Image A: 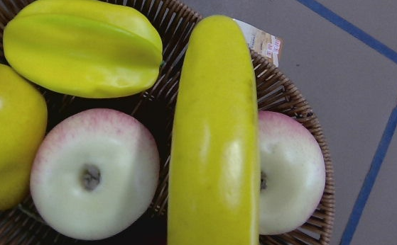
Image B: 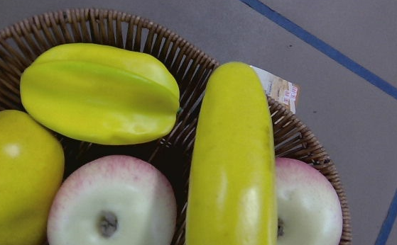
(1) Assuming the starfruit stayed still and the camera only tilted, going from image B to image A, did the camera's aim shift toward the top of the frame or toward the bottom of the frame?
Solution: Toward the bottom of the frame.
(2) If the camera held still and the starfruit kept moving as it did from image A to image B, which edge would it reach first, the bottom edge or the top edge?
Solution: The bottom edge.
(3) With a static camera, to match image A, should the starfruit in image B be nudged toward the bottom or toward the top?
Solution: Toward the top.
